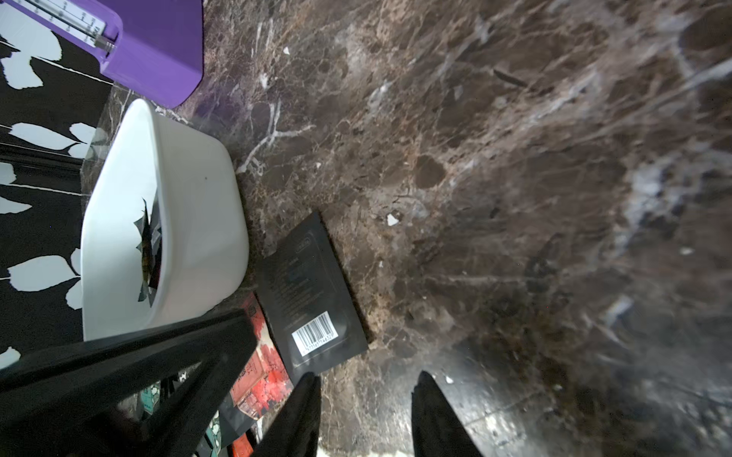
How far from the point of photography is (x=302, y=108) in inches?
7.40

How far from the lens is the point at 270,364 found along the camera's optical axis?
0.194m

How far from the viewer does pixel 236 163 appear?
23.6 cm

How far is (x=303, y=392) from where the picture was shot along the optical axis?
7.7 centimetres

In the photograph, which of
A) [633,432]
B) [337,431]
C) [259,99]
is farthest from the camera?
[259,99]

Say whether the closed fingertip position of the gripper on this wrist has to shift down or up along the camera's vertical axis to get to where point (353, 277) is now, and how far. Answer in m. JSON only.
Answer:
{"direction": "up", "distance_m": 0.026}

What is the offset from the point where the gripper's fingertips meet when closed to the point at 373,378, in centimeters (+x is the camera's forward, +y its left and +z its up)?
(5.1, -0.6, -2.6)

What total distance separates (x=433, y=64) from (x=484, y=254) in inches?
3.68

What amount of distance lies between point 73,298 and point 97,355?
76.6cm

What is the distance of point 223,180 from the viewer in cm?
21.1

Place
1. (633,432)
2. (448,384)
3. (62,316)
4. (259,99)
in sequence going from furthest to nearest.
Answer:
(62,316) → (259,99) → (448,384) → (633,432)

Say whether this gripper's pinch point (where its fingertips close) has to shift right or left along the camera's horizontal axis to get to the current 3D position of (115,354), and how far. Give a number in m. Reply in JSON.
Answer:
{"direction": "left", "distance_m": 0.094}

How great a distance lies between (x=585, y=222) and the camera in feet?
0.314

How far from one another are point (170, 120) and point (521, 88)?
233mm

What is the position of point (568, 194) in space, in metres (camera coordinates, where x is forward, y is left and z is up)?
(0.099, -0.080, 0.014)

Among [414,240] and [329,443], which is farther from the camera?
[329,443]

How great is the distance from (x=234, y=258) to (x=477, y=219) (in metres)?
0.174

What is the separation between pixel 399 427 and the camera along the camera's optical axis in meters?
0.135

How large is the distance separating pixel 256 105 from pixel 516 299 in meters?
0.231

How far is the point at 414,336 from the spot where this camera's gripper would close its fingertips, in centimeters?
4.6

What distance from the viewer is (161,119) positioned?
0.187m

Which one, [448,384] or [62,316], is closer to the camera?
[448,384]

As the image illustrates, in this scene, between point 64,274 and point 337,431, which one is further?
point 64,274

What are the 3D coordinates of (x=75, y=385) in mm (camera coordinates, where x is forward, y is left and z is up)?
(81, 91, -45)

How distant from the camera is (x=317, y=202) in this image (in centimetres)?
17.6

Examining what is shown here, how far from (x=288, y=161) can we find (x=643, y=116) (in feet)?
0.613

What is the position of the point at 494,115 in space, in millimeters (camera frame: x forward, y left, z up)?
(115, -60, 50)
